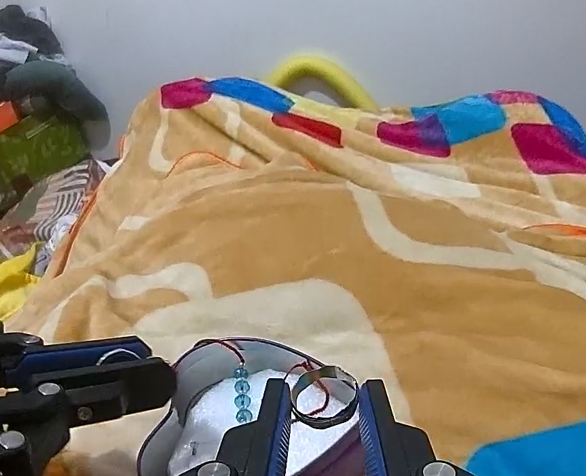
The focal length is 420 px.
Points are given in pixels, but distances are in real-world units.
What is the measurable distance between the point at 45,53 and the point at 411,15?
1.390 meters

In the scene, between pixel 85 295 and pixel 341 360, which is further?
pixel 85 295

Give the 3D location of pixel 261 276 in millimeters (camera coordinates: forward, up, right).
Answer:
(270, -24, -21)

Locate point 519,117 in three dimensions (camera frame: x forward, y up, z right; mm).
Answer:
(537, 188, 327)

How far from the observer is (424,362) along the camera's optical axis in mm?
201

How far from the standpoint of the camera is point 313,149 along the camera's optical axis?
53.4 cm

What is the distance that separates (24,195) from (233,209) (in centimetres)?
114.9

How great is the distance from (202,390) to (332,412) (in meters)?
0.067

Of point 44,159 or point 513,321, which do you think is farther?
point 44,159

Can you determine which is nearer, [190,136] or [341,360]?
[341,360]

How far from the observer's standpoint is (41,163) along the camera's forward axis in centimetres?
142.9

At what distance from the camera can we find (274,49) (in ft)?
4.256

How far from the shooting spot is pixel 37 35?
135.8 centimetres

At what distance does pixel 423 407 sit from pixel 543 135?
495 mm

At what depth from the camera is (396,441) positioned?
0.083 m

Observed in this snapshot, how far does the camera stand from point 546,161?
1.603 feet

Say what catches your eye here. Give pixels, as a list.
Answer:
- plain silver band [324, 402]

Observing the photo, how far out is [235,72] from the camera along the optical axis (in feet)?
4.528
